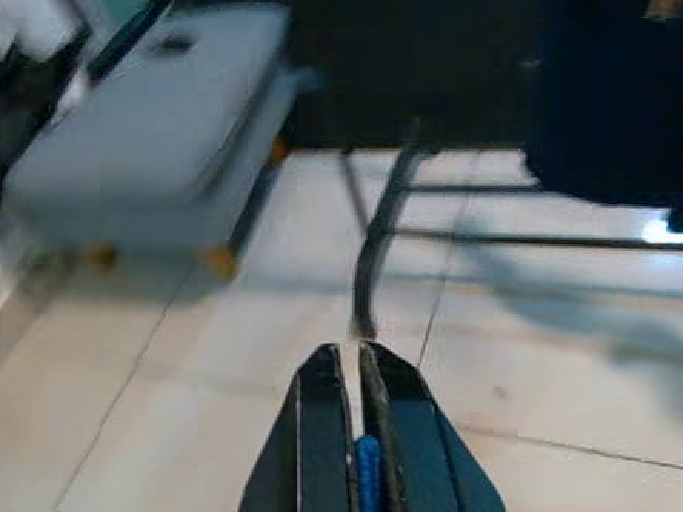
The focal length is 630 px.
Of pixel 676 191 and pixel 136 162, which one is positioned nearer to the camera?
pixel 676 191

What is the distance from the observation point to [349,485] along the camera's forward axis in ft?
0.240

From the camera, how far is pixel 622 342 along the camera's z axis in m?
0.924

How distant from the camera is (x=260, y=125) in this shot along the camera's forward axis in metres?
1.156

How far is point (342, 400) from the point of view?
89 mm

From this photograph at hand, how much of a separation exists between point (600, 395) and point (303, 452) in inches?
35.57

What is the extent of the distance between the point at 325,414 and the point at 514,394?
88.4 centimetres

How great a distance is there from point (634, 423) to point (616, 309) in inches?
6.96

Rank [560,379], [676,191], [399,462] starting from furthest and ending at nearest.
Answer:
[560,379], [676,191], [399,462]

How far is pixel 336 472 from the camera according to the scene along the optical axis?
75mm

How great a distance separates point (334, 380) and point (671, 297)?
98.2 cm

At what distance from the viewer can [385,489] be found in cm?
7.3

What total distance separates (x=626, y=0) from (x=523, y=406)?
54.5cm

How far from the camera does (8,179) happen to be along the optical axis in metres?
1.054

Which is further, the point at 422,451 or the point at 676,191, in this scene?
the point at 676,191

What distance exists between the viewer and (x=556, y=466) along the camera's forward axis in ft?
2.770

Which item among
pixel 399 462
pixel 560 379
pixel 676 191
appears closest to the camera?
pixel 399 462

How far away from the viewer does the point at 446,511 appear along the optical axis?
71 mm

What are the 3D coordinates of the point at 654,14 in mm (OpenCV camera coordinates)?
(276, -214, 581)

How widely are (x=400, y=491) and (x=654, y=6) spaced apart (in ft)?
2.042

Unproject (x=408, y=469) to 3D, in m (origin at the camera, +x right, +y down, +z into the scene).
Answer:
(0.008, 0.026, 0.075)

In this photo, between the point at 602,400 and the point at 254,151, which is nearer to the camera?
the point at 602,400

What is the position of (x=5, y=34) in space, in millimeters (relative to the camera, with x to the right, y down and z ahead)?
(-611, -402, 1098)
